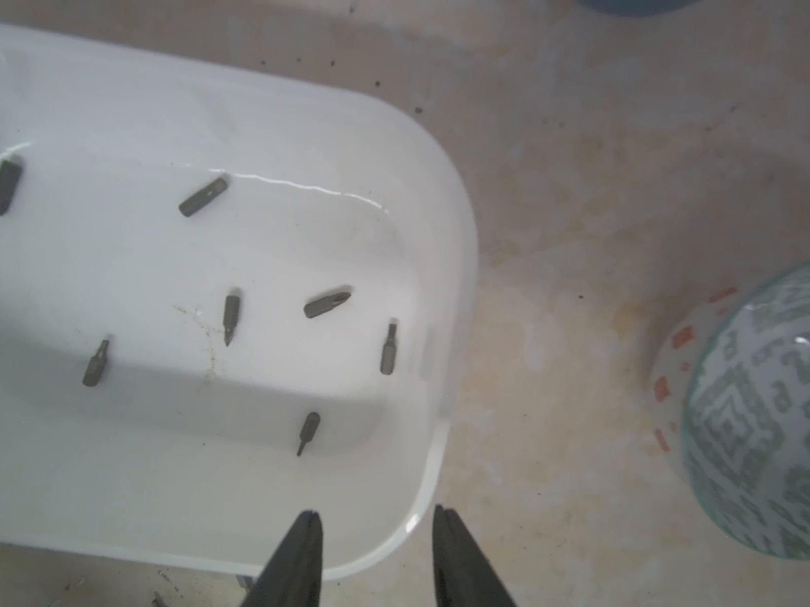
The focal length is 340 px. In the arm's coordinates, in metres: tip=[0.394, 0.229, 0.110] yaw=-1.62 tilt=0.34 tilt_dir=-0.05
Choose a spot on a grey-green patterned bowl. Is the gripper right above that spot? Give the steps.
Grey-green patterned bowl: at (778, 399)
Going straight down, the gripper lands at: (380, 394)
Error right in the picture ~ 0.205 m
Error up in the picture ~ 0.004 m
Picture right, in the arm's axes = (cos(yaw), sin(yaw)) = (cos(-1.62), sin(-1.62)) = (-0.049, -0.999)
Picture up, in the arm's axes = (-sin(yaw), cos(yaw)) = (0.999, -0.049)
Move = error right * picture right + error up * picture up = 0.205 * (-0.049, -0.999) + 0.004 * (0.999, -0.049) = (-0.006, -0.205) m
New position = tip + move = (0.394, 0.229) + (-0.006, -0.205) = (0.388, 0.024) m
Distance to move = sqrt((-0.006)**2 + (-0.205)**2) = 0.205 m
Lined up (within 0.02 m)? 0.205 >= 0.02, so no
